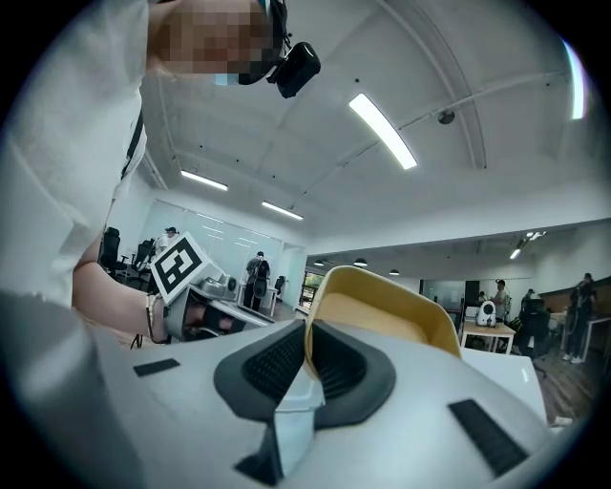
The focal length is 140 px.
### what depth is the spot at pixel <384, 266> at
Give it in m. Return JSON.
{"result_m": 4.421}

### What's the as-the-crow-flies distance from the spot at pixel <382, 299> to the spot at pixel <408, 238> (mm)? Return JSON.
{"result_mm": 3115}

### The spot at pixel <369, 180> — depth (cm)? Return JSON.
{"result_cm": 310.7}

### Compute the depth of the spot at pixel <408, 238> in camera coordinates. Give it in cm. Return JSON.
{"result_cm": 257.6}

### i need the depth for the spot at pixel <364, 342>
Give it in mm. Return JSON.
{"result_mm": 69}

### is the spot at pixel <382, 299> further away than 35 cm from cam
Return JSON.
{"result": false}

